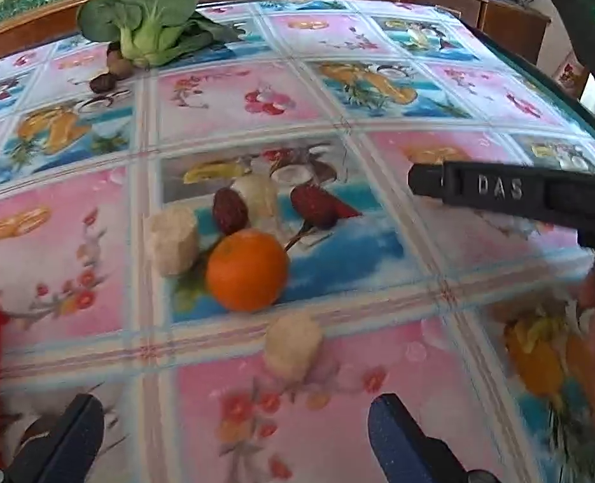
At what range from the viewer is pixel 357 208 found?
0.209m

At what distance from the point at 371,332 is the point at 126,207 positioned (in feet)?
0.471

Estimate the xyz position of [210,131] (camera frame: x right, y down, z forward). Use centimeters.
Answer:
(-5.6, -7.6, 25.4)

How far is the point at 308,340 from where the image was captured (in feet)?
0.459

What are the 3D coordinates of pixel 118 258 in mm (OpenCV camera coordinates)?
(-87, 7, 177)

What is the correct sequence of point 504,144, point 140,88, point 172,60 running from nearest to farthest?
point 504,144
point 140,88
point 172,60

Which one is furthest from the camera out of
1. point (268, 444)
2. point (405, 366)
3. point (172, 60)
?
point (172, 60)

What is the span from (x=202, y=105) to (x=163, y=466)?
249mm

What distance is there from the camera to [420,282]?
0.586 ft

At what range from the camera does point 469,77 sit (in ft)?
1.226

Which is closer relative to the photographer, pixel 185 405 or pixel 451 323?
pixel 185 405

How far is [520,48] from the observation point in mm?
1199

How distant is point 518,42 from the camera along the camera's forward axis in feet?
3.863

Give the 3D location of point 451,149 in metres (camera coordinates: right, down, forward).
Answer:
(0.111, -0.067, 0.260)

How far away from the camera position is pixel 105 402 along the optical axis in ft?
0.420

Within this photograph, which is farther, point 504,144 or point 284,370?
point 504,144

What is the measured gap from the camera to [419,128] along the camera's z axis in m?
0.275

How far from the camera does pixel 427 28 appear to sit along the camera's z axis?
1.529 feet

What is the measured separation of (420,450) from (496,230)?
0.168 meters

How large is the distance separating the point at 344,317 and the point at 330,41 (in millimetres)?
352

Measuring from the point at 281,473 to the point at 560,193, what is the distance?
5.07 inches

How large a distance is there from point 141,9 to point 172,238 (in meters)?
0.275

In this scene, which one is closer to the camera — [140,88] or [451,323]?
[451,323]
